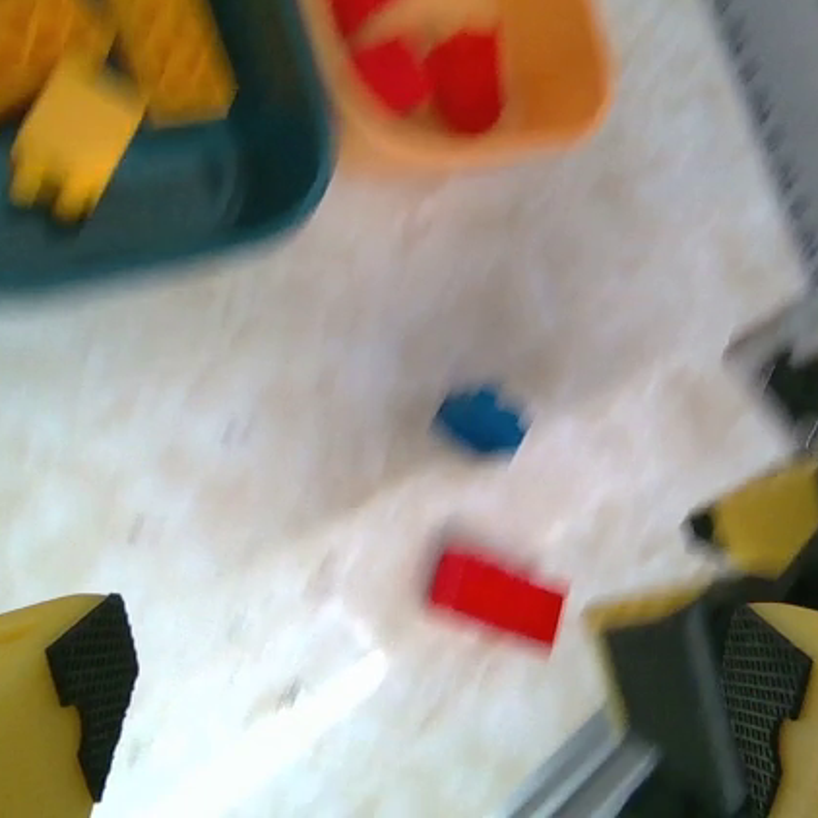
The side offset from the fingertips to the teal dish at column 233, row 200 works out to 3.3 in to the left.
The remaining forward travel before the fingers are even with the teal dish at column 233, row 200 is 10.1 in.
